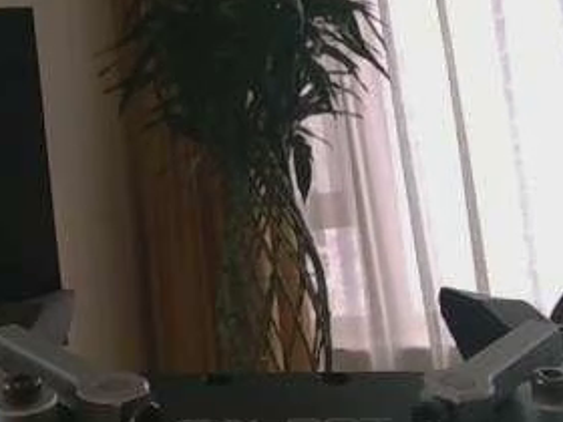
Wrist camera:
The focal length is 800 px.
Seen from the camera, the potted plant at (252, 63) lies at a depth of 74.9 inches.
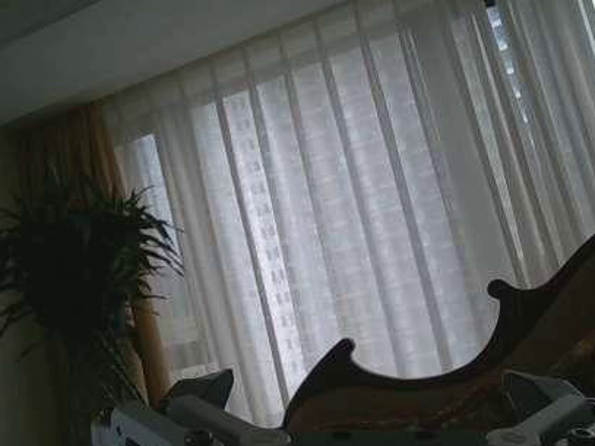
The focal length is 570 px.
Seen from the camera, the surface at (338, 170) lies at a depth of 101.3 inches.
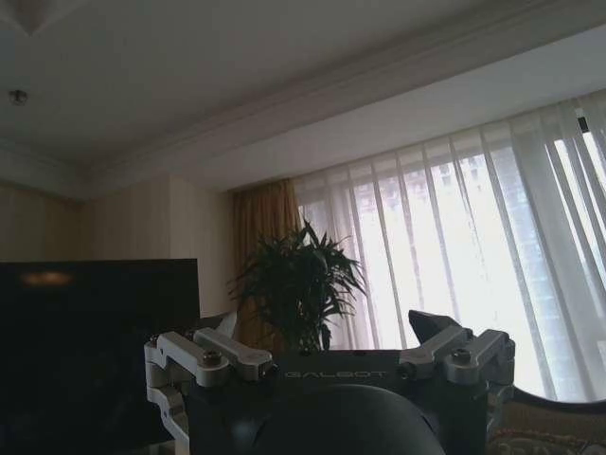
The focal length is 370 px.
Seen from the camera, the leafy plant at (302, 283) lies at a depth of 74.4 inches.
